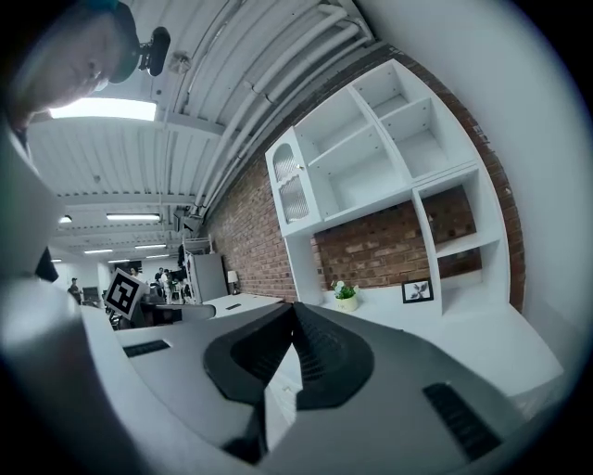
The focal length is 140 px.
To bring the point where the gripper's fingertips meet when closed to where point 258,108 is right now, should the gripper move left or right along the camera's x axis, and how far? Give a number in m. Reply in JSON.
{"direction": "left", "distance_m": 0.357}

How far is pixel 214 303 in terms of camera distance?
1.531 m

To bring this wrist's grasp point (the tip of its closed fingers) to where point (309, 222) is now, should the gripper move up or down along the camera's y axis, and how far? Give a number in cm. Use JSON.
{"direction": "up", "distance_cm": 10.9}

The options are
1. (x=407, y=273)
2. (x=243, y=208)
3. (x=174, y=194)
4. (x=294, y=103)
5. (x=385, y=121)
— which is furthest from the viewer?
(x=174, y=194)

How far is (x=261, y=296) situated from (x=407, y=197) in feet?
5.603

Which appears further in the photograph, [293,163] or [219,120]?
[219,120]

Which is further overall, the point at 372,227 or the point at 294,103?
the point at 294,103

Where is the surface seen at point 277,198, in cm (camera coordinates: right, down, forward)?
(-12.3, -21.8, 87.8)

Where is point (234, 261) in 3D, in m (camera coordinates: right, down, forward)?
(-1.003, 0.456, 2.143)

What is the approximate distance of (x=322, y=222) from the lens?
0.687 meters

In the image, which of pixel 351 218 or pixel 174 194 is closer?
pixel 351 218

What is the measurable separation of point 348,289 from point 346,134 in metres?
0.966

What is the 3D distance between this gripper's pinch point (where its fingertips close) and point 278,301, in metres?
1.366

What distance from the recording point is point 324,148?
0.907 m

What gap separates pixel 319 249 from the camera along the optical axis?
3.496ft

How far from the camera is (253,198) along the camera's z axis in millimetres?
1693

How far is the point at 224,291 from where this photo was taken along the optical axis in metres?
2.289

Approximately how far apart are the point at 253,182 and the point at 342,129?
4.061ft

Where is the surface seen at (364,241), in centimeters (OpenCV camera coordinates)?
(42.7, 5.4, 83.2)

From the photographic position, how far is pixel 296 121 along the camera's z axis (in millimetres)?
1176

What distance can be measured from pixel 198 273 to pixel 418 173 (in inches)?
115.73

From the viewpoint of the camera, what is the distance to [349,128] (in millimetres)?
770

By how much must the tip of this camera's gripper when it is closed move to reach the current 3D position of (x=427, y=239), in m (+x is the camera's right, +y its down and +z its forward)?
(0.498, -0.027, 0.307)

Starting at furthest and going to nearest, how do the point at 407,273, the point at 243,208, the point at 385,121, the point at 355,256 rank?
1. the point at 243,208
2. the point at 355,256
3. the point at 407,273
4. the point at 385,121

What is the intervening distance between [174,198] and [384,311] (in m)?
3.909

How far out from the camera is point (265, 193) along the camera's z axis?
59.79 inches

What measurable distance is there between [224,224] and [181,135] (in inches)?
63.34
